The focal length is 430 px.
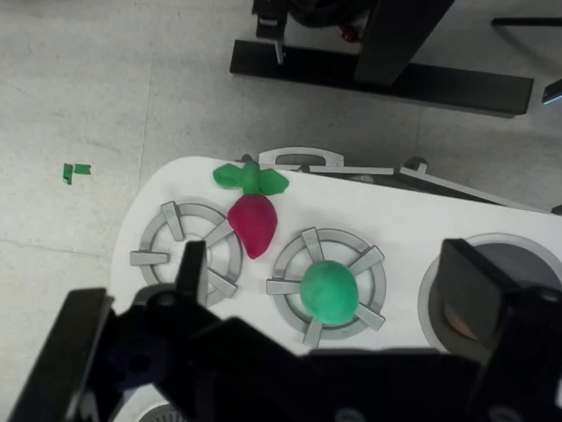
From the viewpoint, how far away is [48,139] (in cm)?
108.9

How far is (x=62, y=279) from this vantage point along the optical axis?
1.111m

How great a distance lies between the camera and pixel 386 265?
52.6 cm

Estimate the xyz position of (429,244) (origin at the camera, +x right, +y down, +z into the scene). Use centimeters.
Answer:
(17.5, 4.0, 52.1)

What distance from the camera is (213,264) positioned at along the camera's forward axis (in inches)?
21.14

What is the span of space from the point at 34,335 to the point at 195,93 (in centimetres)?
79.1

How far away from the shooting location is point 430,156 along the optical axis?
3.213 ft

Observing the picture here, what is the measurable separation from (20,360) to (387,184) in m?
1.107

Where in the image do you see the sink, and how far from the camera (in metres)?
(523, 264), 0.515 metres

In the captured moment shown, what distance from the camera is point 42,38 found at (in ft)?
3.521

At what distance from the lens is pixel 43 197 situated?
3.612 ft

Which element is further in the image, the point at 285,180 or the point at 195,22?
the point at 195,22

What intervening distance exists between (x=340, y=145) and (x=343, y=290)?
1.961 feet

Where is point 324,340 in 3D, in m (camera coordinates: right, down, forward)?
(0.052, 0.157, 0.527)

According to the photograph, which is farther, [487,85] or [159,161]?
[159,161]

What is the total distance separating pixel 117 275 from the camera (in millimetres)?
559

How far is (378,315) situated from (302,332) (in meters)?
0.092

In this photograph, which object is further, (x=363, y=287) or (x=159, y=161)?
(x=159, y=161)
